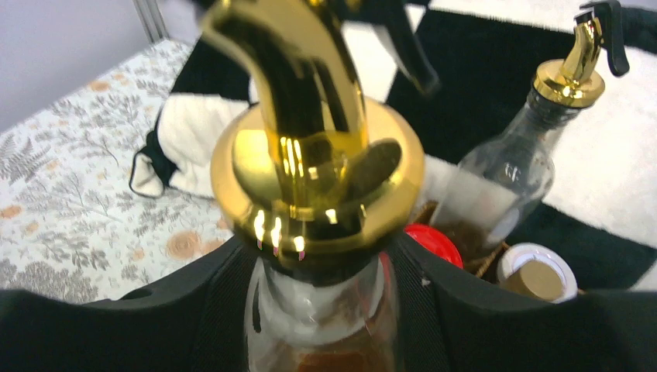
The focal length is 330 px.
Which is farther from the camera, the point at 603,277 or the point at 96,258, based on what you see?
the point at 96,258

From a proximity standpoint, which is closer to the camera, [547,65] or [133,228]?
[547,65]

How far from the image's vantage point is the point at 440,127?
30.8 cm

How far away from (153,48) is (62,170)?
1.096ft

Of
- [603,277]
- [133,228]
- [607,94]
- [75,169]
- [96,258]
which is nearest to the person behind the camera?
[607,94]

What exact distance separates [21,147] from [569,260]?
0.718 meters

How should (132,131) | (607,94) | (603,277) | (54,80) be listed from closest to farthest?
(607,94) → (603,277) → (132,131) → (54,80)

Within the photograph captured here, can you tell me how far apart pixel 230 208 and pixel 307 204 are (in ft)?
0.058

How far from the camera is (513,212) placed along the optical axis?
0.247m

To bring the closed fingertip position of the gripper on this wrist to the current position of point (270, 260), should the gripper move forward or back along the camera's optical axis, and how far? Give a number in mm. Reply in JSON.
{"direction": "back", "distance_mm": 75}

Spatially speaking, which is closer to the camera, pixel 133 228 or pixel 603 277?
pixel 603 277

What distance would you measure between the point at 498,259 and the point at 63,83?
0.750 metres

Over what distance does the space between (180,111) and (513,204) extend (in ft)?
1.198

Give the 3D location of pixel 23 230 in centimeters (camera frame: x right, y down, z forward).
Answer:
(-37.6, 5.0, 40.4)

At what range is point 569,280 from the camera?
28.2 cm

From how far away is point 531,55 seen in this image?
0.299 m

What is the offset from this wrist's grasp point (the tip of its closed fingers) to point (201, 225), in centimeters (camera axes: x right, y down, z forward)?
(-15.9, 2.7, 26.8)

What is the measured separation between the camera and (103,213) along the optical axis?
42.3cm

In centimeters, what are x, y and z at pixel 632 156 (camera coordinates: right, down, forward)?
(26.2, -2.9, 28.6)

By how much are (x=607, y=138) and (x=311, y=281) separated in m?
0.325

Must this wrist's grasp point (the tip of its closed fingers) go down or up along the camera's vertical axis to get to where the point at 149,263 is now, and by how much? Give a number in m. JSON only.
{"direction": "down", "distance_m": 0.066}

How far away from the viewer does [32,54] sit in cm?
54.3

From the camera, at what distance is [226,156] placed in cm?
7.8

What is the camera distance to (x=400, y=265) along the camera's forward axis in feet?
0.374

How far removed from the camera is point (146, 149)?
16.98 inches

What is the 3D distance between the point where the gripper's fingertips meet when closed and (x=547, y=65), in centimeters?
16.0

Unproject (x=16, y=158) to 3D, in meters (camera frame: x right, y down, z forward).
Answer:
(-0.452, -0.045, 0.476)
